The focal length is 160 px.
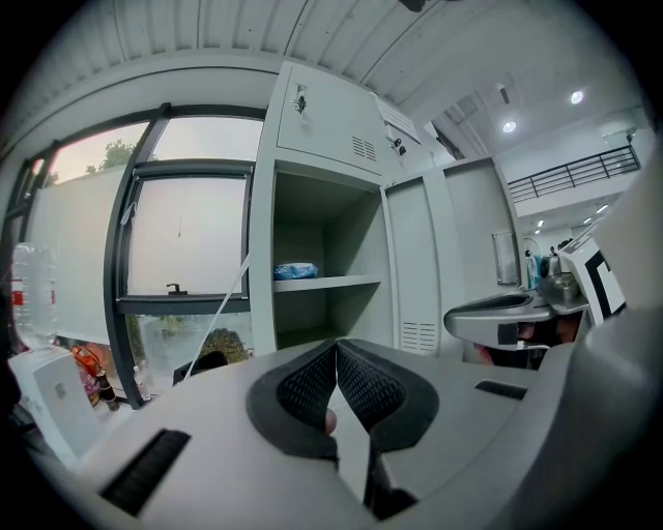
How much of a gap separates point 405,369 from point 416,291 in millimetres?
265

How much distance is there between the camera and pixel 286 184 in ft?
1.096

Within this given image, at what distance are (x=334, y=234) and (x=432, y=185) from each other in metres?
0.396

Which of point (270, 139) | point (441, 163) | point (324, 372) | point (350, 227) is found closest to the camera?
point (324, 372)

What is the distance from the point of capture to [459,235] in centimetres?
23.7

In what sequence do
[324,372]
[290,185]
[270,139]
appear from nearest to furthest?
[324,372] < [270,139] < [290,185]

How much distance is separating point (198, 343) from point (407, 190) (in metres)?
1.217

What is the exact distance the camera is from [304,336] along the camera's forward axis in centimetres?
53.3

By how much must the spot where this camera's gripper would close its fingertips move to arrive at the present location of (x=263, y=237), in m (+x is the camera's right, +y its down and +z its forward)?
(-0.107, -0.092, 0.102)

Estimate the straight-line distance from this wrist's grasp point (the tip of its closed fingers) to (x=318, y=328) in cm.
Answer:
55.3

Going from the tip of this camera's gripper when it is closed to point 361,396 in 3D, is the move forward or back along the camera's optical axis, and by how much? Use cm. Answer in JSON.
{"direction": "back", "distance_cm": 3.8}

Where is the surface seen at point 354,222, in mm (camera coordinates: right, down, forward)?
(68, -133, 476)

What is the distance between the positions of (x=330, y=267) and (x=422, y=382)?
0.582 m

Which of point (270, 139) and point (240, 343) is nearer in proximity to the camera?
point (270, 139)

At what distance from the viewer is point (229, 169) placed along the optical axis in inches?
30.30

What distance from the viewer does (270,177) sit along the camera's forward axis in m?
0.224

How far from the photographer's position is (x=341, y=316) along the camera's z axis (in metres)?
0.558

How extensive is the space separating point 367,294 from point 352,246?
0.158 metres

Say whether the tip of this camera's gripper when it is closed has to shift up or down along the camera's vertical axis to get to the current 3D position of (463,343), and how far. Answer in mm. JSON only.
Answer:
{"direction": "down", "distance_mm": 89}

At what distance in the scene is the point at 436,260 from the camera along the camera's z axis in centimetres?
26.4

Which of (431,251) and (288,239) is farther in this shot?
(288,239)

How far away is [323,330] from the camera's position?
1.941 feet

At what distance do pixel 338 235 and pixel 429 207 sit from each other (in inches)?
13.76

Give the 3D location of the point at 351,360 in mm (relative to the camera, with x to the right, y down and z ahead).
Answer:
(11, 57, 84)

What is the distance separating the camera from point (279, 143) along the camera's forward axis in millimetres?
235

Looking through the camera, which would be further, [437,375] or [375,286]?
[375,286]

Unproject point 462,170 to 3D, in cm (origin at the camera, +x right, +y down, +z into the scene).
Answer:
(25.0, -18.3, 22.3)
